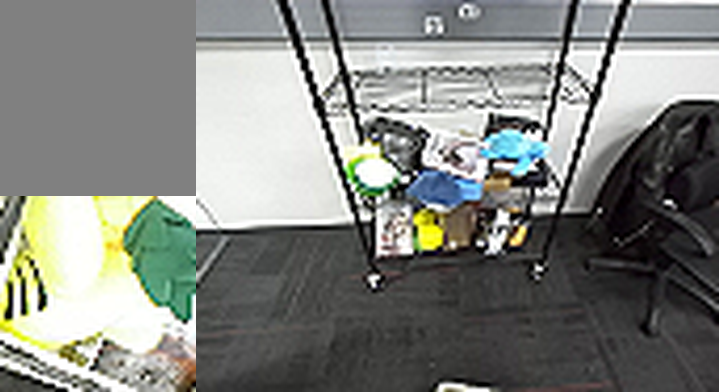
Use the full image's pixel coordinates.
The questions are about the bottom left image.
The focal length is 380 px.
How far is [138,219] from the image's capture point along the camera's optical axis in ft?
0.97

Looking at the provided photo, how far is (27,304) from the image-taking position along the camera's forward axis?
14.26 inches

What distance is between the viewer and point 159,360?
1.752 feet

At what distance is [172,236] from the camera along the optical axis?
0.29 metres

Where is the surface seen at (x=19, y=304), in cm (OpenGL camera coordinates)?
(-7.5, -1.0, -36.2)

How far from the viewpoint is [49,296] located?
1.172 ft

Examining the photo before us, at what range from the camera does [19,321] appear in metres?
0.37

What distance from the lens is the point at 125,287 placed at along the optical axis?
37.1cm

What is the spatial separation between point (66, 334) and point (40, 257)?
0.11 metres

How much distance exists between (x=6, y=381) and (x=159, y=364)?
0.21 m

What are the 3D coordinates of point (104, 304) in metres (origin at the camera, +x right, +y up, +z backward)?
(0.005, -0.010, -0.372)

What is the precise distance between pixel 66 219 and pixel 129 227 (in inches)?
1.96

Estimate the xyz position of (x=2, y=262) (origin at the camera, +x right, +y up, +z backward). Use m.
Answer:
(-0.081, 0.028, -0.319)

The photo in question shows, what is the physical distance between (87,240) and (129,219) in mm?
36

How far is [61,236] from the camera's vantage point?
0.911ft

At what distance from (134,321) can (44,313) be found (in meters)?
0.09

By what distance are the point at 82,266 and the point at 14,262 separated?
0.10 meters

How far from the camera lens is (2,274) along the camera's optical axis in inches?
12.51
